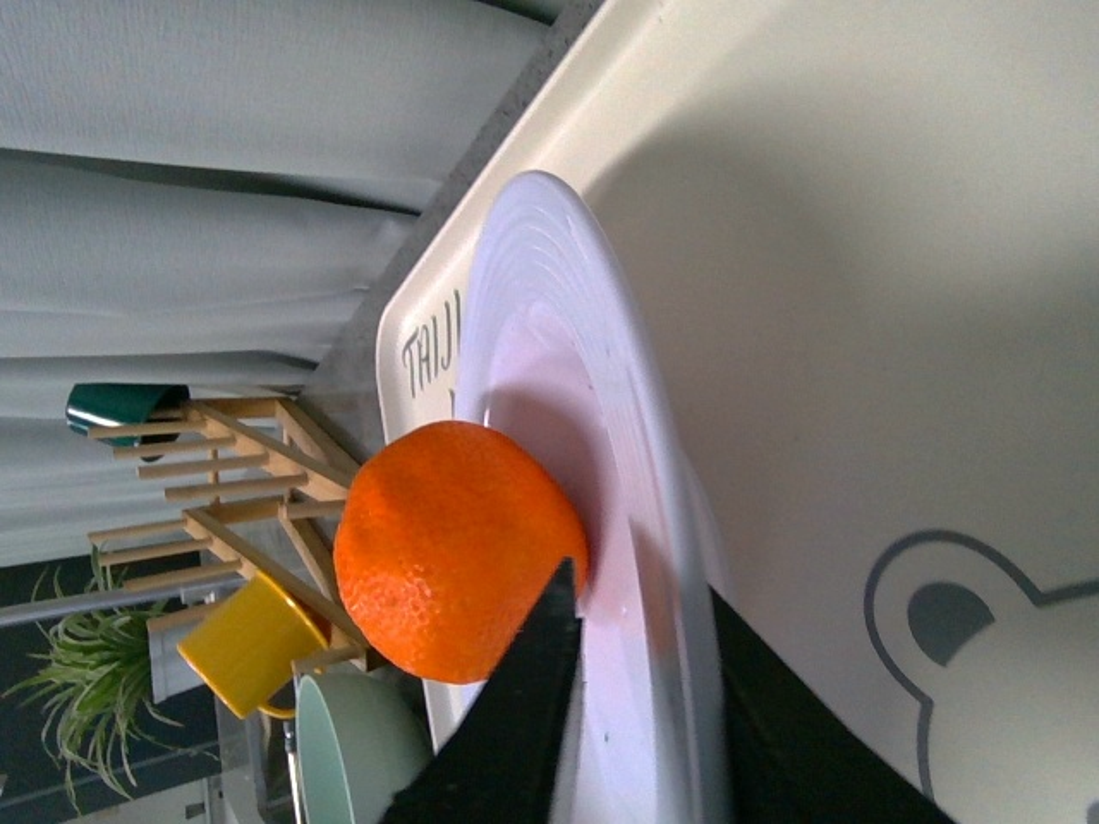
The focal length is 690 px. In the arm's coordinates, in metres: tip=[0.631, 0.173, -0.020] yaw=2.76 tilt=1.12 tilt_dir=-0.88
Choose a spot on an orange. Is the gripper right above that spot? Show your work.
Orange: at (455, 531)
Going straight down, the gripper lands at: (884, 528)
Error right in the picture ≈ -0.063 m
Error up in the picture ≈ -0.008 m
Picture right, in the arm's axes = (cos(yaw), sin(yaw)) = (cos(2.76), sin(2.76)) = (-0.928, 0.372)
Picture up, in the arm's axes = (-sin(yaw), cos(yaw)) = (-0.372, -0.928)
Move = error right × picture right + error up × picture up = -0.063 × (-0.928, 0.372) + (-0.008) × (-0.372, -0.928) = (0.061, -0.016) m
Target = tip + move = (0.631, 0.173) + (0.061, -0.016) = (0.692, 0.157) m
Distance to move = √(0.061² + (-0.016)²) = 0.063 m
Lined up (within 0.02 m)? 0.063 ≥ 0.02, so no
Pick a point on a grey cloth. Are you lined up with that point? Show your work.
Grey cloth: at (155, 270)
Going straight down, the gripper lands at: (884, 528)
Error right in the picture ≈ -0.298 m
Error up in the picture ≈ 0.072 m
Picture right, in the arm's axes = (cos(yaw), sin(yaw)) = (cos(2.76), sin(2.76)) = (-0.928, 0.372)
Picture up, in the arm's axes = (-sin(yaw), cos(yaw)) = (-0.372, -0.928)
Move = error right × picture right + error up × picture up = -0.298 × (-0.928, 0.372) + 0.072 × (-0.372, -0.928) = (0.250, -0.178) m
Target = tip + move = (0.631, 0.173) + (0.250, -0.178) = (0.881, -0.005) m
Distance to move = √(0.250² + (-0.178)²) = 0.307 m
Lined up (within 0.02 m)? 0.307 ≥ 0.02, so no
